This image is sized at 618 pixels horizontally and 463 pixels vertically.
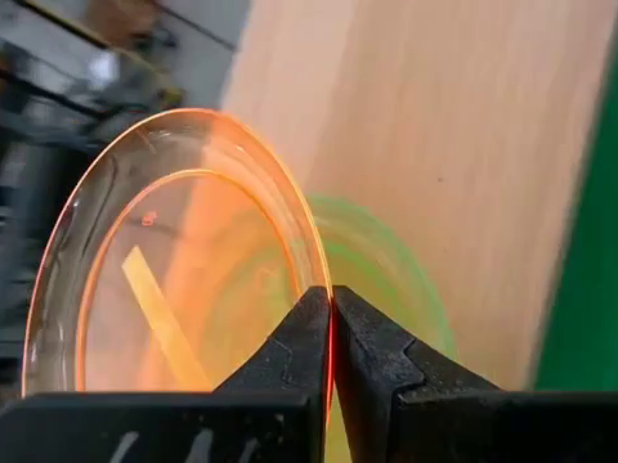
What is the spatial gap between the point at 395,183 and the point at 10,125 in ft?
9.480

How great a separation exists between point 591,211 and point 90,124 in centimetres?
309.5

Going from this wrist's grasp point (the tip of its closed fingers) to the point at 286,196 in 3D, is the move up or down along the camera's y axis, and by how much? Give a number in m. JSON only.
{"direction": "up", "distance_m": 0.032}

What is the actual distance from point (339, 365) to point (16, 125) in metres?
2.943

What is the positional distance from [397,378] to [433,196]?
10.6 centimetres

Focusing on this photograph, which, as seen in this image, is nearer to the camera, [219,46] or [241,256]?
[241,256]

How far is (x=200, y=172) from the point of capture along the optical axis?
0.511ft

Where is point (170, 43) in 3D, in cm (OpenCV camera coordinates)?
(-84.8, -115.2, 251.9)

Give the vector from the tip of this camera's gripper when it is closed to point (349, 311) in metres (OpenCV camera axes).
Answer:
(0.002, -0.004, -0.023)

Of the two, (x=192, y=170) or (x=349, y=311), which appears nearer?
(x=349, y=311)

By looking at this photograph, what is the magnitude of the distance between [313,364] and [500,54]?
0.139 m

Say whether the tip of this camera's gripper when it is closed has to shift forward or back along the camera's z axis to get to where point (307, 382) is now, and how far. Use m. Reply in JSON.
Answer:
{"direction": "back", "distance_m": 0.051}

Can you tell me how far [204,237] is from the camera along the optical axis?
0.156 m

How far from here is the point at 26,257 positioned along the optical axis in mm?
2138

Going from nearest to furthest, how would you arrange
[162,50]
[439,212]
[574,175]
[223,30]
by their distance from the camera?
1. [574,175]
2. [439,212]
3. [223,30]
4. [162,50]

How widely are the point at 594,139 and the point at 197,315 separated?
0.831ft

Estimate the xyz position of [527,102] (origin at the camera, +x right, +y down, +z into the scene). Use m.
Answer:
(0.073, -0.043, 0.142)

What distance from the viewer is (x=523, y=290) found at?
0.426 ft

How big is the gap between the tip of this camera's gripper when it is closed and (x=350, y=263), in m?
0.054

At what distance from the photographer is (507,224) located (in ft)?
0.449

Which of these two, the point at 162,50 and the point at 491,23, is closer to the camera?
the point at 491,23

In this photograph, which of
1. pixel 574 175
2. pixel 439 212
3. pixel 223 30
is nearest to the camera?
pixel 574 175

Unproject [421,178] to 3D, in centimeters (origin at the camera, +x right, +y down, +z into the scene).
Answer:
(4.3, -2.0, 16.0)

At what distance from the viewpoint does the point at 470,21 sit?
6.37 inches

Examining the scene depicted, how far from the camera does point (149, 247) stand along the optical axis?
0.543 ft

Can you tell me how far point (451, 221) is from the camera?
0.148 meters

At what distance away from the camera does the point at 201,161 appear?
0.155 metres
